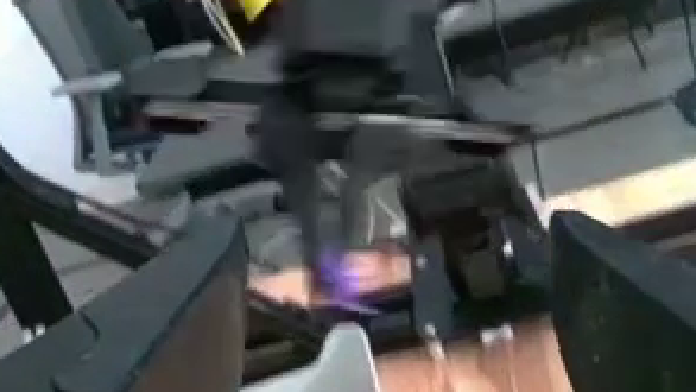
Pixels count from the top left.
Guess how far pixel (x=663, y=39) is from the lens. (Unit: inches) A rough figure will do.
Roughly 135 in from the viewpoint.

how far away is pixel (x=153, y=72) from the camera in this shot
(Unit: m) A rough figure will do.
About 0.34 m from the camera.

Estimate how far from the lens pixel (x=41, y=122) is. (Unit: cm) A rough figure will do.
That's 345 cm.

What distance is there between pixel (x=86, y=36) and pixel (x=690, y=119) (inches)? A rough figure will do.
About 85 in apart.

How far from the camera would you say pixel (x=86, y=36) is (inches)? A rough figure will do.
The camera is 108 in from pixel (x=86, y=36).

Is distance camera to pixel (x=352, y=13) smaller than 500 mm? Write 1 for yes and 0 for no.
1

